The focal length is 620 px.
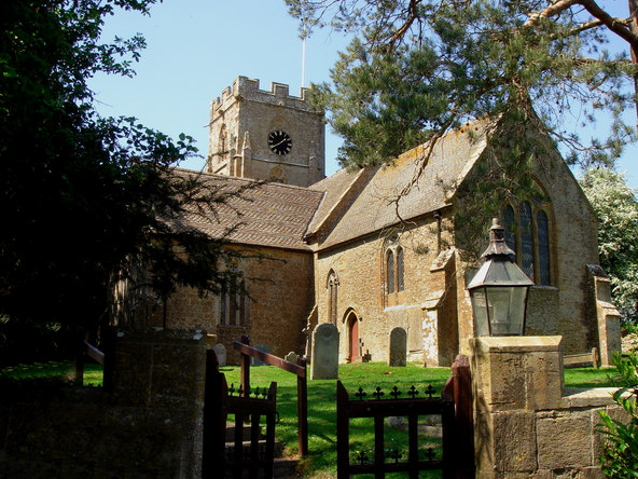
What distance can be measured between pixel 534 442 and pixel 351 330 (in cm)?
1970

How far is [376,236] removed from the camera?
22521 mm

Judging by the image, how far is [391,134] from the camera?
10934mm

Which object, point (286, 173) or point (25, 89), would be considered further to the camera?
point (286, 173)

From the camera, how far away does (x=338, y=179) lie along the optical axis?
3093cm

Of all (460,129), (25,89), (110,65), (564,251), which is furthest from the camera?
(564,251)

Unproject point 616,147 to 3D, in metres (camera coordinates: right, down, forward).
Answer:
(5.10, -1.58, 10.58)

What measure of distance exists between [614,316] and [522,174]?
1155 cm

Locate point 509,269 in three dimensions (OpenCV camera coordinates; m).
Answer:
(1.66, 0.26, 5.41)

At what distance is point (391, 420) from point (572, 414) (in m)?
4.03

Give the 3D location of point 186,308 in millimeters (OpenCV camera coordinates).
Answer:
(-4849, 2514, 22881)

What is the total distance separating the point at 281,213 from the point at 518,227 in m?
11.4

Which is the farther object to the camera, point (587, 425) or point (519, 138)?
point (519, 138)

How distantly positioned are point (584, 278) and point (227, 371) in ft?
42.7

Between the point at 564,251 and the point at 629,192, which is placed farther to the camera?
the point at 629,192

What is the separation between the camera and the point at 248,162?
42.4 meters

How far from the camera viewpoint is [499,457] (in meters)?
4.55

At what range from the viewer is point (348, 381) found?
1318 cm

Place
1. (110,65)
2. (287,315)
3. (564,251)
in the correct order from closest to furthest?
(110,65) < (564,251) < (287,315)

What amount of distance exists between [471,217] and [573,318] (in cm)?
1040

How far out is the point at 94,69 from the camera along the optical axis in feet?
22.7

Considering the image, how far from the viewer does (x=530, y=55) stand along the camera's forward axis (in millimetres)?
9764

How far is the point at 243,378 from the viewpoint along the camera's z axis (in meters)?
8.64
